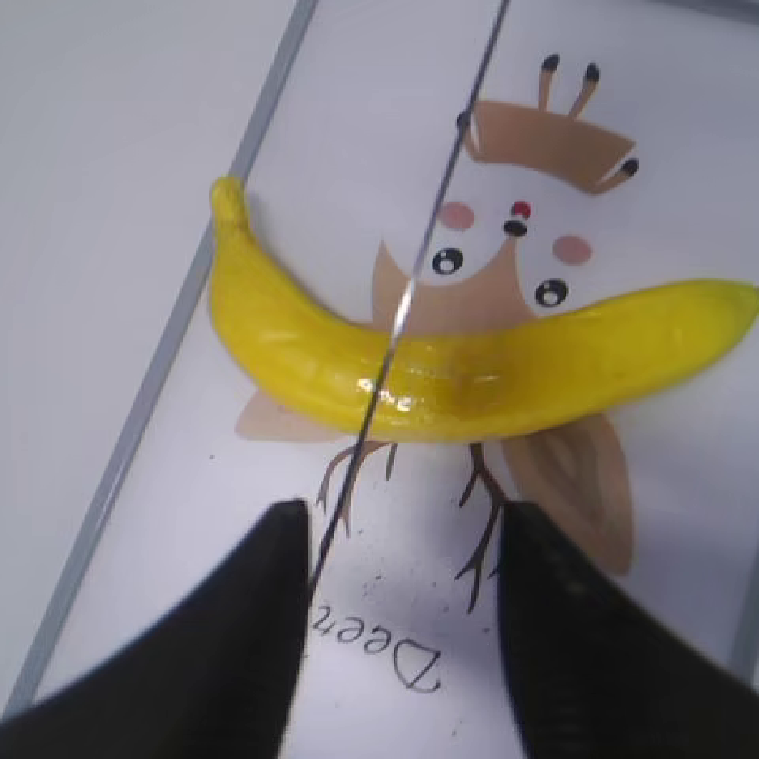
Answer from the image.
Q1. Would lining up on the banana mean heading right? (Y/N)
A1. Y

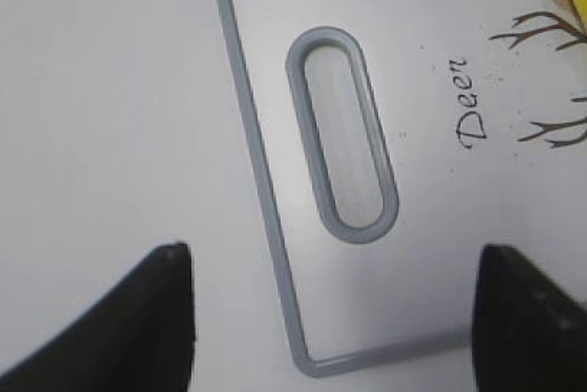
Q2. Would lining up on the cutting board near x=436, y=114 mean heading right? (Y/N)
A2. Y

